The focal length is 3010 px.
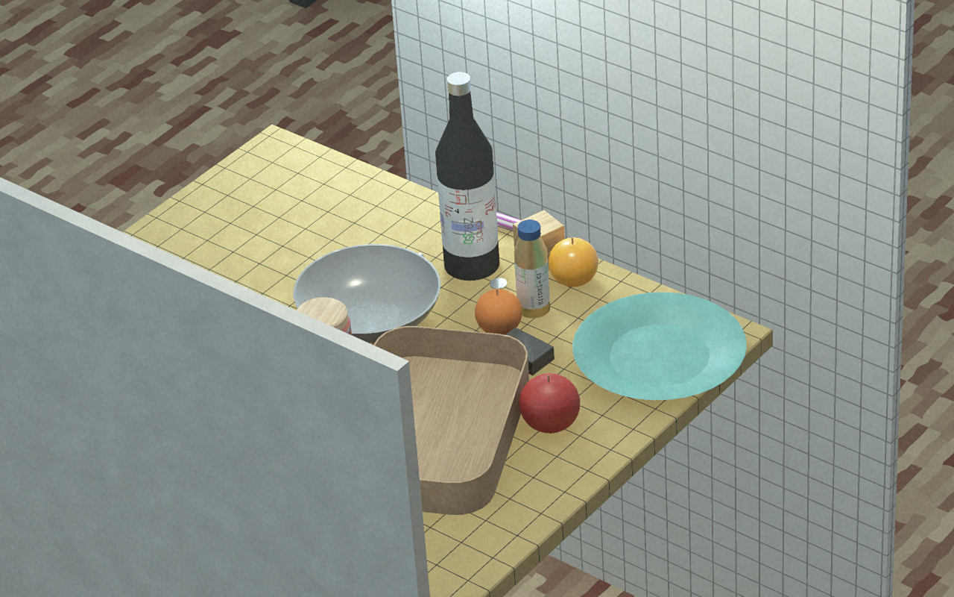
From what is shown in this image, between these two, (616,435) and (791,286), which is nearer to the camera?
(616,435)

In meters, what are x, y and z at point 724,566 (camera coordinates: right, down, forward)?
(0.391, 0.422, 4.753)

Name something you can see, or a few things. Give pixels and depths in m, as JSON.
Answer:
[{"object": "plate", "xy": [659, 345], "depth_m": 3.927}, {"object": "coin", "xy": [498, 283], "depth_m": 4.057}]

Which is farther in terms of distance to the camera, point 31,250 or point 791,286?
point 791,286

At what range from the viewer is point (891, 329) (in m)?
4.242

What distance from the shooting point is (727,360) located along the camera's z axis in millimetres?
3880

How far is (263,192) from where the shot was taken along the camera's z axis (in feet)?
13.983

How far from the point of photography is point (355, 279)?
4.061m

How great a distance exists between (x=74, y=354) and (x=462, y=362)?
21.78 inches

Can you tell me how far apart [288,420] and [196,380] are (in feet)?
0.465

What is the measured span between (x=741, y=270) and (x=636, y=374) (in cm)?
53.9

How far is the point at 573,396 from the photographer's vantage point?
12.383 feet

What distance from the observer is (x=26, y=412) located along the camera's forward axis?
377.1 cm

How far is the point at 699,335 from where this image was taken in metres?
3.939

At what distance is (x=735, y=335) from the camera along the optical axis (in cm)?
391.4

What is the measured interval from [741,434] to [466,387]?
0.801m

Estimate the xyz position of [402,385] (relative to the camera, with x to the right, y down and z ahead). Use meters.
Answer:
(-0.081, 0.094, 3.249)

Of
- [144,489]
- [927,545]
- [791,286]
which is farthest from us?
[927,545]
